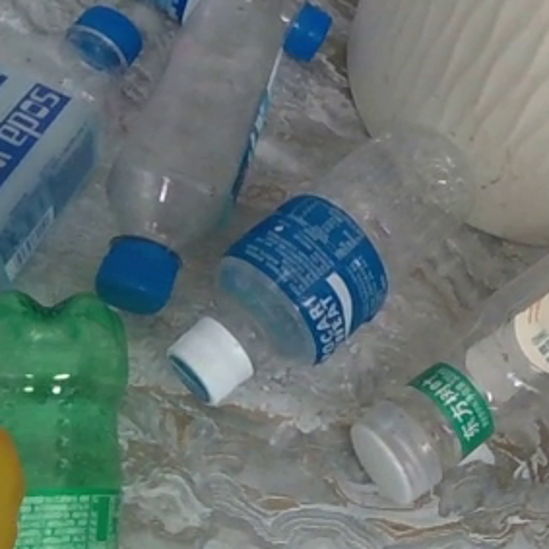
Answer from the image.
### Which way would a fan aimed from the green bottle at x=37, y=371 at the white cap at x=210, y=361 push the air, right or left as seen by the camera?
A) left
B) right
B

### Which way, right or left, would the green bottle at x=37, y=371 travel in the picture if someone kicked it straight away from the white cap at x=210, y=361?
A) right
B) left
B

